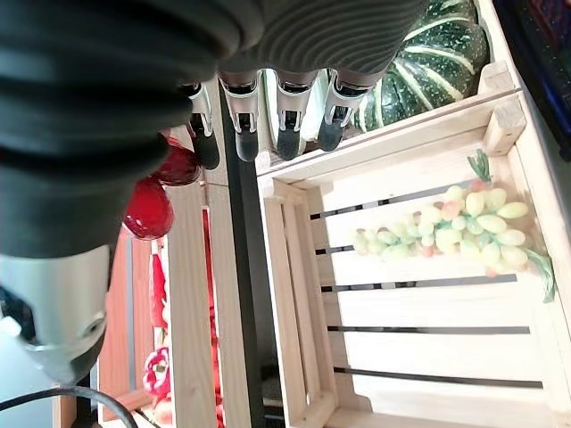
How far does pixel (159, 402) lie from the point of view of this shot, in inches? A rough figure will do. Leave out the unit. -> 20
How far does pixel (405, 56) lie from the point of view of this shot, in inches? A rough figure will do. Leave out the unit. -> 15
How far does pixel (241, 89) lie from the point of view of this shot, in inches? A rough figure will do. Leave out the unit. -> 5
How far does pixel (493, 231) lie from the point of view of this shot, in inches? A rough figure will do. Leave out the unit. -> 14
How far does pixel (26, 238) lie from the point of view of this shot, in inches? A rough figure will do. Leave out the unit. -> 2
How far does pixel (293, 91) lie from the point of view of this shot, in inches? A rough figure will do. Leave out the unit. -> 5
